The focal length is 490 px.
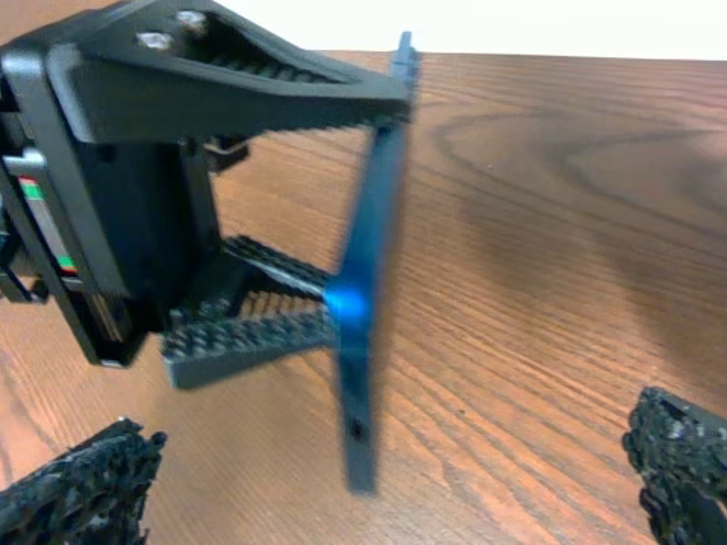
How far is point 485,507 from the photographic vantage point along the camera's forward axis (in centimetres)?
27.4

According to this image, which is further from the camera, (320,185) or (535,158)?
(320,185)

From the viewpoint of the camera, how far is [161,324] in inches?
6.79

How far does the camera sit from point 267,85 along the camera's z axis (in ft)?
0.371

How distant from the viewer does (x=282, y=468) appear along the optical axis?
0.347 m

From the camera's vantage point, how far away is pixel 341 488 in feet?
1.050

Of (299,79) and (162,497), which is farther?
(162,497)

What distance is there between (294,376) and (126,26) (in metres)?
0.302

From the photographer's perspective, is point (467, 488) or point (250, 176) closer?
point (467, 488)

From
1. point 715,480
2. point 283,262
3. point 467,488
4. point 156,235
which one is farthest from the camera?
point 467,488

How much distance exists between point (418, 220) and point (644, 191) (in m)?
0.162

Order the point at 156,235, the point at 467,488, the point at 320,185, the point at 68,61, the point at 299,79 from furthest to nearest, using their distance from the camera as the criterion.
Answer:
the point at 320,185 > the point at 467,488 > the point at 156,235 > the point at 299,79 > the point at 68,61

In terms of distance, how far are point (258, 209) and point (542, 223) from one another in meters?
0.290

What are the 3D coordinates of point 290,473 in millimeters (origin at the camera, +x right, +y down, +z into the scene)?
(-51, 140, 343)

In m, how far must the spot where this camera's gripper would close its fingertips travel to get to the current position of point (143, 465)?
0.046

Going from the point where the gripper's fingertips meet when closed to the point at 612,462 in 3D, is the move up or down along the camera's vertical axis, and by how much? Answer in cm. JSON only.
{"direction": "down", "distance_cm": 6.5}

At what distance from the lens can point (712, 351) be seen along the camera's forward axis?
25.8 cm

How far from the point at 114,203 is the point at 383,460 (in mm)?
244

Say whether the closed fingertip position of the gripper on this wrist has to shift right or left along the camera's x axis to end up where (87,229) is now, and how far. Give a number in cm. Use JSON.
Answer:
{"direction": "left", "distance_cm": 7.1}

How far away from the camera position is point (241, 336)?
0.541ft

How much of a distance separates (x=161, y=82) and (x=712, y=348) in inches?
11.35

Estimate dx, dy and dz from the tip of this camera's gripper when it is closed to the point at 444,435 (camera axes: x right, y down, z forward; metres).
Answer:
(0.049, 0.067, 0.210)

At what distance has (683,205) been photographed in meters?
0.303

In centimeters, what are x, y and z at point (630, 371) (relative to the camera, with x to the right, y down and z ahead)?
(15.0, 5.5, 27.2)

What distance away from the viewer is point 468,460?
0.290m

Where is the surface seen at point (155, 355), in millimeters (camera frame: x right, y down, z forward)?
(-200, 79, 474)

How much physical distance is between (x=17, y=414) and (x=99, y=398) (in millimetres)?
133
